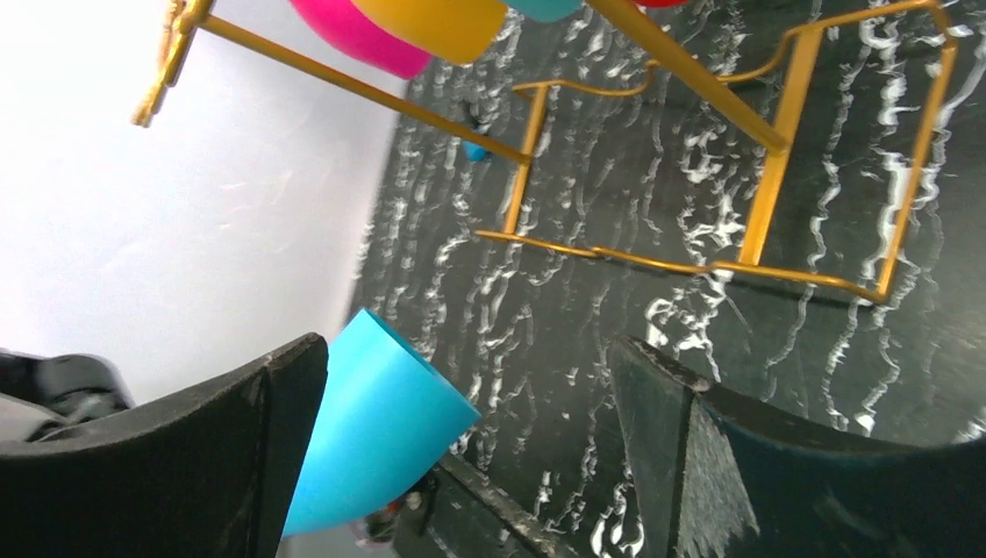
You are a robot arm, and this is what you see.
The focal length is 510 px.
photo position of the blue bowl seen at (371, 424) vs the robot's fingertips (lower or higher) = Lower
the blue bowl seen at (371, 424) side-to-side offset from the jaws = Left by 4.5 centimeters
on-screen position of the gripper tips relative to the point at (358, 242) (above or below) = Below
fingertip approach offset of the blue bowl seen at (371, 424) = 1.2 centimeters
